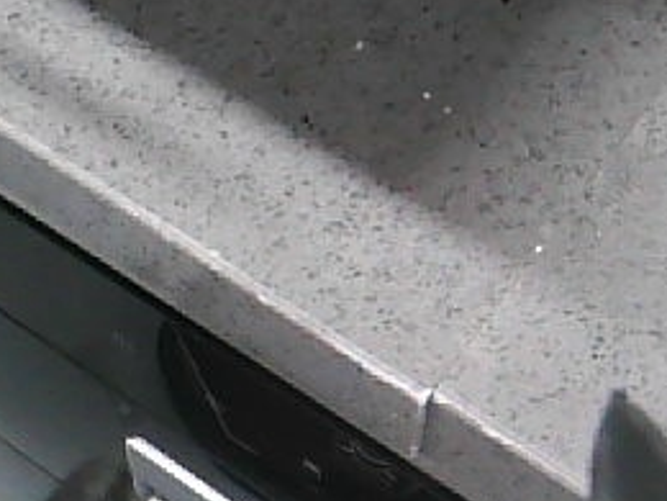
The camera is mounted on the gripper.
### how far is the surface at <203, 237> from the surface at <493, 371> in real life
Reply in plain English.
About 3.6 in, straight-line.

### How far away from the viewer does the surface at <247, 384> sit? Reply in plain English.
The depth is 17.7 in.

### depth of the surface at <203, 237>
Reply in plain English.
14.6 in.

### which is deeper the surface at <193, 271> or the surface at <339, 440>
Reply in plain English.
The surface at <339, 440> is the farther one.

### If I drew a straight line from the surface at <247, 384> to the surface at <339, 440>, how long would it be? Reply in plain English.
About 1.6 in, straight-line.

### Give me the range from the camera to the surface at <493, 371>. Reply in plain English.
I'd say 13.7 in.

